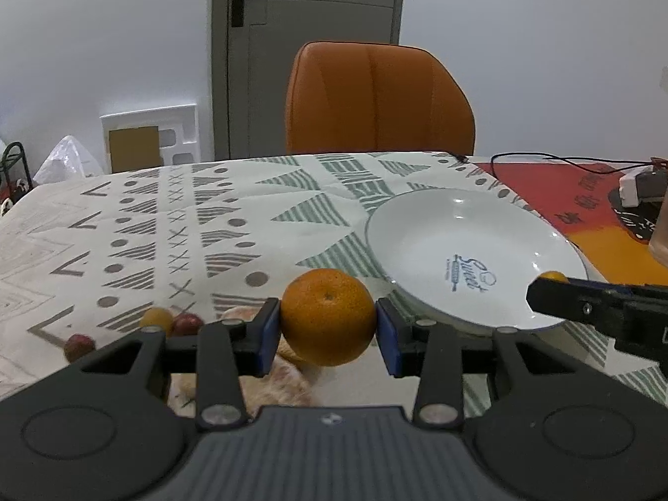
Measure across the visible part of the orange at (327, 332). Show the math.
Physical size ≈ 3.9 cm
Edge pixels: (325, 368), (331, 268)
Size in pixels = √((331 - 325)² + (368 - 268)²) = 100 px
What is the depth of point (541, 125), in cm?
96.1
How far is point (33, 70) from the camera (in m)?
1.187
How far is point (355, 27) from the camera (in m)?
1.590
